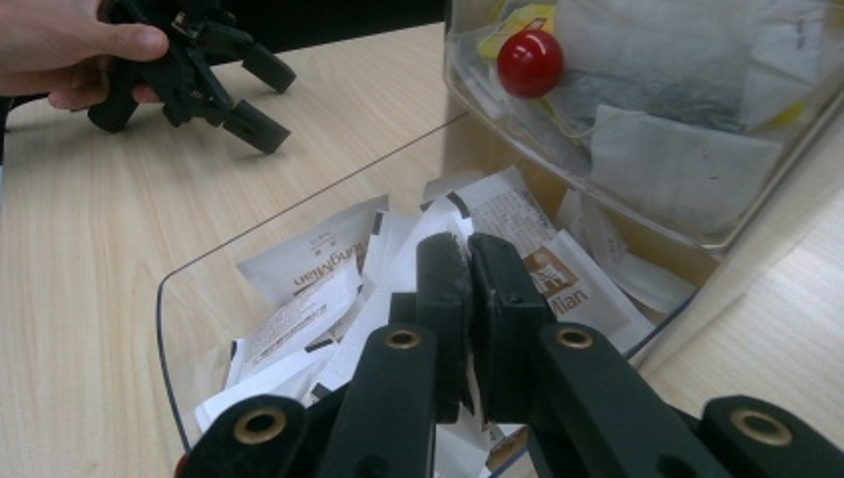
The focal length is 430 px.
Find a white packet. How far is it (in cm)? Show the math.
Position in the image: (293, 263)
Opposite edges: (255, 287), (370, 227)
Apparent span = sqrt((370 - 255)**2 + (287 - 227)**2) = 130 px
Actual span ~ 5.4 cm
Depth = focal length * actual span / apparent span = 430 * 5.4 / 130 = 17.9 cm
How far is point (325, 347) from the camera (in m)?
0.152
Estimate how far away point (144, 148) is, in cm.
31.2
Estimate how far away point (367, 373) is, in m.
0.062
